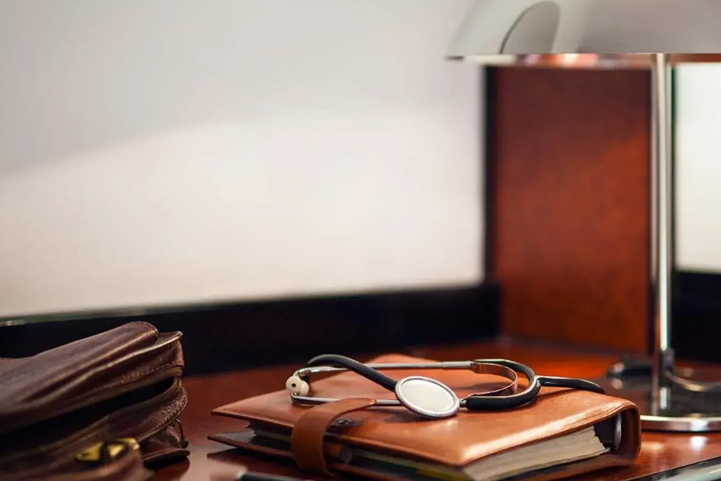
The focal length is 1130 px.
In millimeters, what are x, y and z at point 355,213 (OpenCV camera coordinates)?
(-7, -38, 1591)

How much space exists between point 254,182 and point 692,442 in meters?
0.69

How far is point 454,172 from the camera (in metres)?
1.71

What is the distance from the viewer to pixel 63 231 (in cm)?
134

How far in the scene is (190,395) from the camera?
1.30m

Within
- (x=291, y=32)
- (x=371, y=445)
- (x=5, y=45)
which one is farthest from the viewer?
(x=291, y=32)

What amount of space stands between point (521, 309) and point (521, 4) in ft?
2.36

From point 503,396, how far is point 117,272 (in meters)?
0.61

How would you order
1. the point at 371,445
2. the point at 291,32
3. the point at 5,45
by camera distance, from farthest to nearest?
the point at 291,32, the point at 5,45, the point at 371,445

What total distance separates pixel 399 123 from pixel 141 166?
1.35 feet

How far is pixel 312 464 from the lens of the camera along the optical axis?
2.98ft

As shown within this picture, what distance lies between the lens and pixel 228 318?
1447 mm

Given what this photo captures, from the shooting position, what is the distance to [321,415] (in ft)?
2.98

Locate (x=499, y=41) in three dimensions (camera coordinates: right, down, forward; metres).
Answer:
(0.13, -0.19, 1.09)

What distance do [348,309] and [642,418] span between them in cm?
56

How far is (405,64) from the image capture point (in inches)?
64.5

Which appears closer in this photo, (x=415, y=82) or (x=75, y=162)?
(x=75, y=162)

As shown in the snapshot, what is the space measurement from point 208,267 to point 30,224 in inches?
9.4

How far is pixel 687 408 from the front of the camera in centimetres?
115

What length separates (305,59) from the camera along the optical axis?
1.54 m

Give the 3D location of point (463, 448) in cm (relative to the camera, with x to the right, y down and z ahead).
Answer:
(8, 16, 84)

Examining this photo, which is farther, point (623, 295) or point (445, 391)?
point (623, 295)

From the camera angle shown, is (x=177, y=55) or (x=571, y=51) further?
(x=177, y=55)
